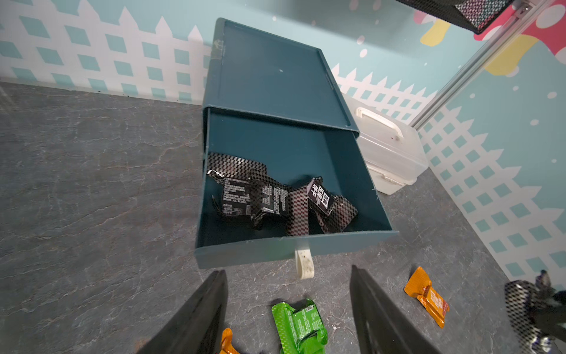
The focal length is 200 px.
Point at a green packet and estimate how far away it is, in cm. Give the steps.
Pixel: (298, 325)
Edges: (278, 331), (324, 325)
Apparent size = sqrt((324 - 278)**2 + (331 - 325)**2) = 46 px
True size ~ 7.3 cm
Depth = focal length * true size / apparent size = 200 * 7.3 / 46 = 31.7 cm
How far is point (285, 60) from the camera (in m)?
0.300
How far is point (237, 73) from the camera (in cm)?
24.1
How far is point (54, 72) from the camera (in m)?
0.415
